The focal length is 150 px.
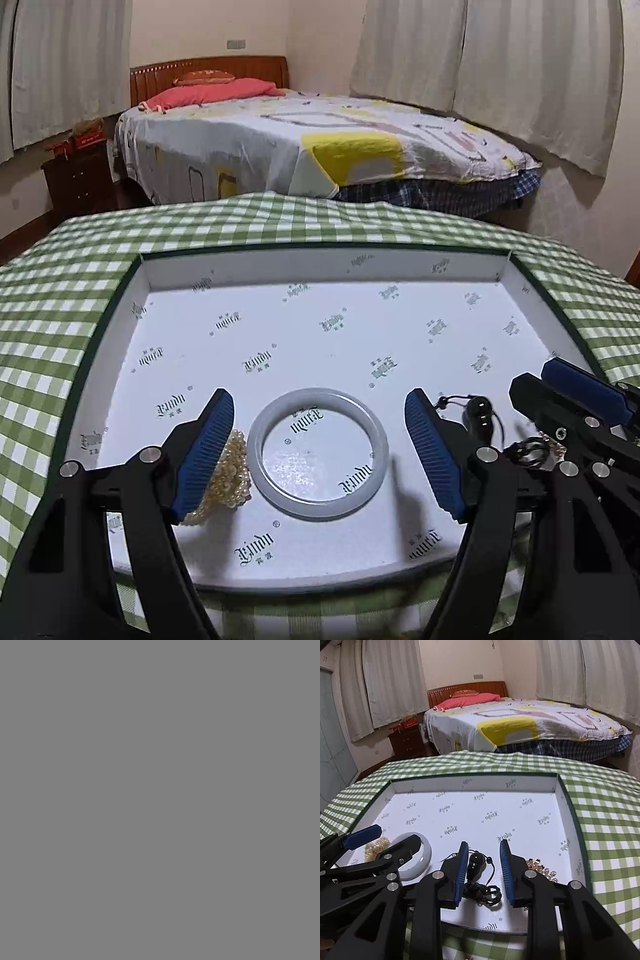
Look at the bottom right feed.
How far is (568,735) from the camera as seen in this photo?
53.8 centimetres

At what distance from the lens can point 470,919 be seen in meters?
0.108

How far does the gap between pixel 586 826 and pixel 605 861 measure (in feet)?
0.194

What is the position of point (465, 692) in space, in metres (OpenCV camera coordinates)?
(-0.212, -1.543, 1.760)

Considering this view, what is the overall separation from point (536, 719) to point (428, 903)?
0.576m

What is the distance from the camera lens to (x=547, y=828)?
0.179 m

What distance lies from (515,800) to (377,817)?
260mm

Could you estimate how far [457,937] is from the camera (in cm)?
9.5

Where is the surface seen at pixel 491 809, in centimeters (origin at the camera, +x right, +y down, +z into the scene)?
(1.7, 1.4, 22.1)

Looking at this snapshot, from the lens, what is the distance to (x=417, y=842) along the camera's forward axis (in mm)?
138

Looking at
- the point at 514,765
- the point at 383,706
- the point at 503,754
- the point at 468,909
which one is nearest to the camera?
the point at 468,909

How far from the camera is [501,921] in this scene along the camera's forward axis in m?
0.103

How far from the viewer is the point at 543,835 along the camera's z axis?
6.77 inches

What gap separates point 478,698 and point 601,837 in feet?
7.047

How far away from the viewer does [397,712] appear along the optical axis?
5.749ft

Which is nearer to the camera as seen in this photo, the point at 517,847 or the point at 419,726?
the point at 517,847

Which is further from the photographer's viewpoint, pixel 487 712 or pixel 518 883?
pixel 487 712

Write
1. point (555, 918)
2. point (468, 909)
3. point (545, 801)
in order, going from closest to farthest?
point (555, 918)
point (468, 909)
point (545, 801)

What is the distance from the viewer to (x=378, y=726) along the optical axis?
1.678 metres

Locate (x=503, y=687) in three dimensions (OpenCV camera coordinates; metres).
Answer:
(0.411, -2.048, 2.169)

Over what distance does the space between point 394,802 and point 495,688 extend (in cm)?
275.5

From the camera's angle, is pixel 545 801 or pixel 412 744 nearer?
pixel 545 801

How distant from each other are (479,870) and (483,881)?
0.47 inches
